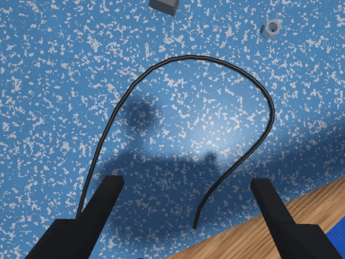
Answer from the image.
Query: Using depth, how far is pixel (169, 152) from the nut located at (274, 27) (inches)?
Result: Just about 8.7 in.
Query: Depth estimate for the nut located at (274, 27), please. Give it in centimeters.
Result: Roughly 21.7 cm from the viewpoint.
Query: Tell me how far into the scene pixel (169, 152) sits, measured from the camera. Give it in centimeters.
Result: Looks like 22.9 cm.
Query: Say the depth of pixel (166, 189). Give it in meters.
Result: Maybe 0.229 m.
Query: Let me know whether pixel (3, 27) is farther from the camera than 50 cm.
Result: No.
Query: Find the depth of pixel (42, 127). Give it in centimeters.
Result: Close to 24.1 cm.
